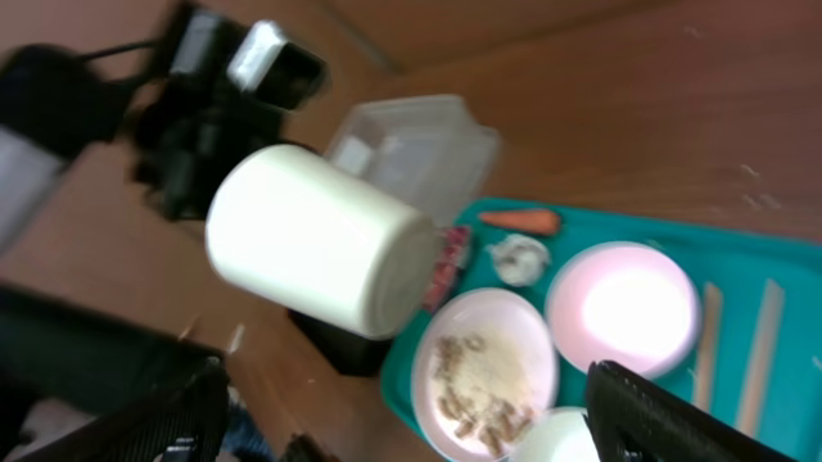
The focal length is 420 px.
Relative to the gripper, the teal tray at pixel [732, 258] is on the right.
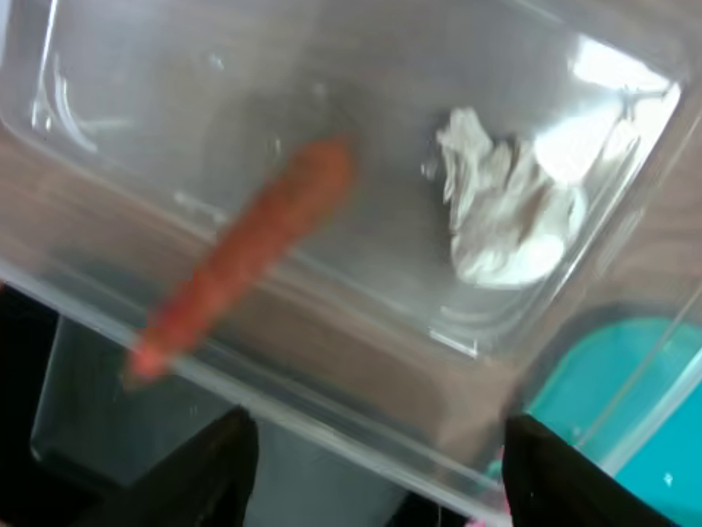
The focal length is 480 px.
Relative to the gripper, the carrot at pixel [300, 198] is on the left.
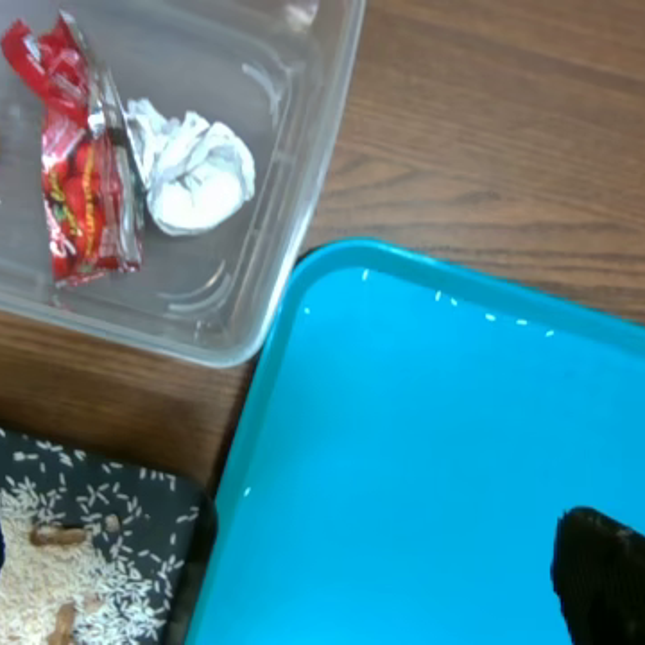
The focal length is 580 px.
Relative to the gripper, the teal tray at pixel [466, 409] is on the right.
